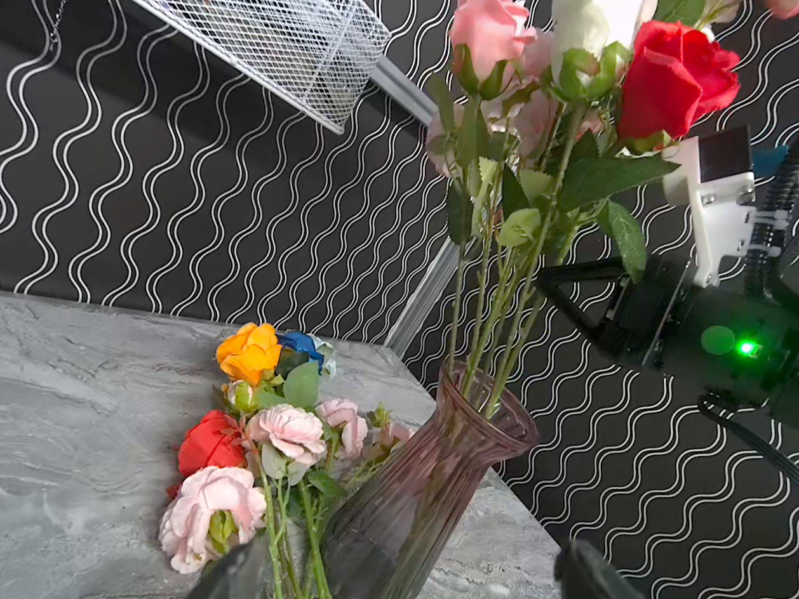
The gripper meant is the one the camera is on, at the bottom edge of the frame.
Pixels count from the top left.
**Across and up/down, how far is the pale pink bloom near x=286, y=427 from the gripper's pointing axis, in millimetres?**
The in-plane displacement from the gripper axis to the pale pink bloom near x=286, y=427 amounts to 107 millimetres to the left and 141 millimetres down.

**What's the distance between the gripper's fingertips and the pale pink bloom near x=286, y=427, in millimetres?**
roughly 296 millimetres

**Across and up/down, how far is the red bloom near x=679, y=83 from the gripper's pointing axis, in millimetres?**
Aligning the claw with the red bloom near x=679, y=83 in gripper coordinates takes 140 millimetres to the right and 99 millimetres up.

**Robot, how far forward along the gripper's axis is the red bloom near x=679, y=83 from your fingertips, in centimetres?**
Something like 18.7 centimetres.

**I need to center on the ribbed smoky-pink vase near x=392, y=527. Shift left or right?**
Confirmed: left.

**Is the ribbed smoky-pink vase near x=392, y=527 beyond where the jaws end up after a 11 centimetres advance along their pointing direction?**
yes

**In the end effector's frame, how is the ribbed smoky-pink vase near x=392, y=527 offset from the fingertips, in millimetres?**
You'd move 15 millimetres to the left, 203 millimetres down and 190 millimetres forward.

